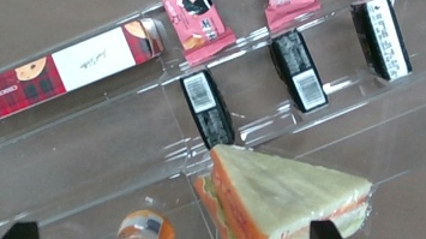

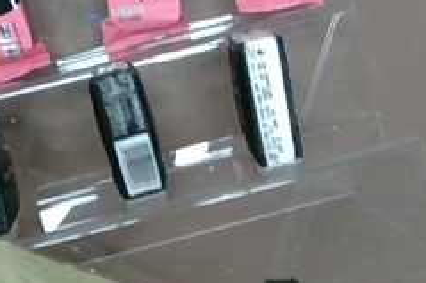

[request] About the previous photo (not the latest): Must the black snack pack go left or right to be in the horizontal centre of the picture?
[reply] Left.
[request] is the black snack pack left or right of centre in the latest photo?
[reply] Left.
